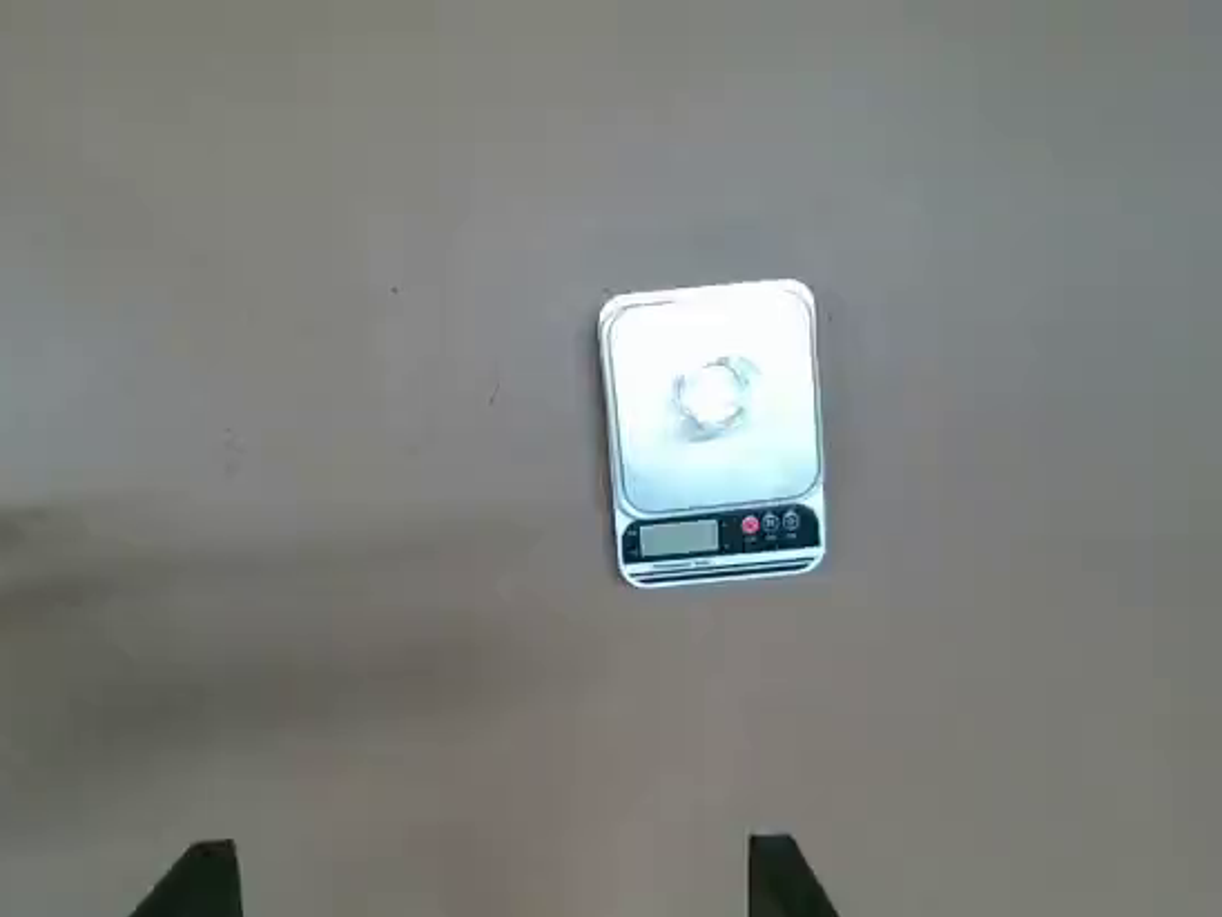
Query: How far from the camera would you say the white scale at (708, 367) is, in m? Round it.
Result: Estimated at 0.58 m.
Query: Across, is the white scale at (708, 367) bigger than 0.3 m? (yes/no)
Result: No.
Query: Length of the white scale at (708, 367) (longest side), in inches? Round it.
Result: That's around 8 in.
